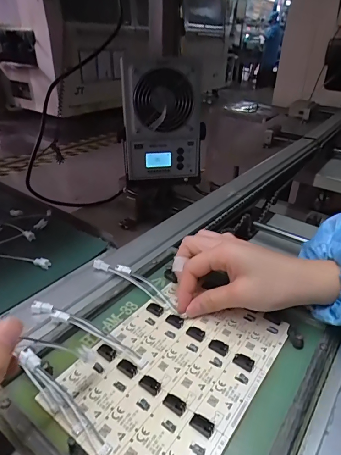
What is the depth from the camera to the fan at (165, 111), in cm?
62.9
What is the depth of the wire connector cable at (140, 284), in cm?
34.4
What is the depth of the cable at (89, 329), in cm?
29.0
